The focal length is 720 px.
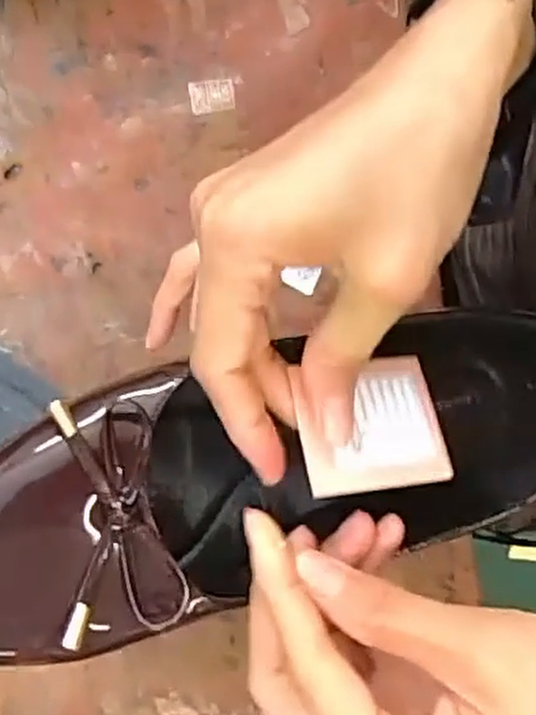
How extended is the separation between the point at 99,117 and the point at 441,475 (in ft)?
0.932

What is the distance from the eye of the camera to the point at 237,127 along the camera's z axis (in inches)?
16.43

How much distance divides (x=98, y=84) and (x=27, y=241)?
4.24 inches

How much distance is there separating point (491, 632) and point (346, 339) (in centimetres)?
8.7

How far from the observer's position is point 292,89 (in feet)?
1.399

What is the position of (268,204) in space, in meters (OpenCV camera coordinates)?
(0.000, -0.043, 0.195)

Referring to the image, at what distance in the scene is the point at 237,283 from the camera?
20.1cm

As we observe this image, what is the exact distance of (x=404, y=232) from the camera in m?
0.206

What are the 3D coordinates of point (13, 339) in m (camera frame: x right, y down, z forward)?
(-0.143, -0.011, 0.389)

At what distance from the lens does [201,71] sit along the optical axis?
419 mm

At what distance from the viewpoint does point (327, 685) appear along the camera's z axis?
218 mm

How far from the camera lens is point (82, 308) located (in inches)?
15.59

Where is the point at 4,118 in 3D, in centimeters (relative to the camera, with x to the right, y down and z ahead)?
(-16.0, -14.6, 40.2)

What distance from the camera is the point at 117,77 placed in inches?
16.13

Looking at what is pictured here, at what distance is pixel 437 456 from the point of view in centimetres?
25.1
